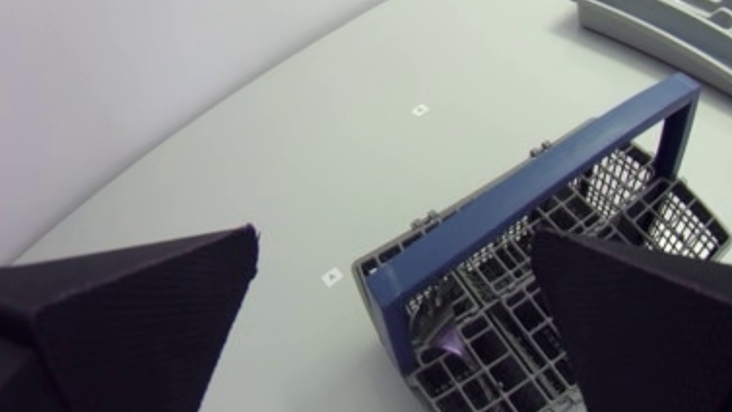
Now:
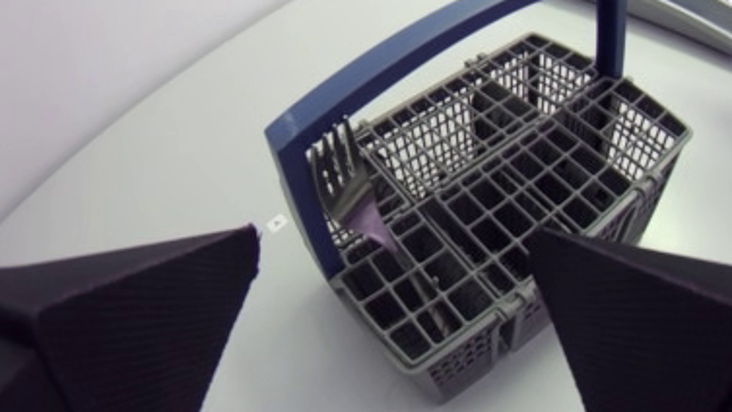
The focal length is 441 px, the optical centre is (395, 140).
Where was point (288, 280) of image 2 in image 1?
[345, 339]
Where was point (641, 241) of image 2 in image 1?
hidden
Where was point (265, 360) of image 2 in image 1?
[321, 411]
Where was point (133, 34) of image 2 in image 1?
[177, 60]
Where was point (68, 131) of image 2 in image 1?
[111, 155]
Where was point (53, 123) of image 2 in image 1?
[95, 147]
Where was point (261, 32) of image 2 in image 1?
[308, 62]
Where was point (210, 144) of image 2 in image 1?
[261, 186]
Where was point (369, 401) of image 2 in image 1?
out of view
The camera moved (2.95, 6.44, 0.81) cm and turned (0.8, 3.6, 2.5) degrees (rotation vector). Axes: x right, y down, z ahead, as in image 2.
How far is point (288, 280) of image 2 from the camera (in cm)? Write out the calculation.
In image 1: (345, 339)
Lens distortion: too large to triangulate
Estimated depth ≈ 34.8 cm
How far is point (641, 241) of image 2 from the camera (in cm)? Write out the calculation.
In image 1: hidden, so can't triangulate
Estimated depth ≈ 30.6 cm
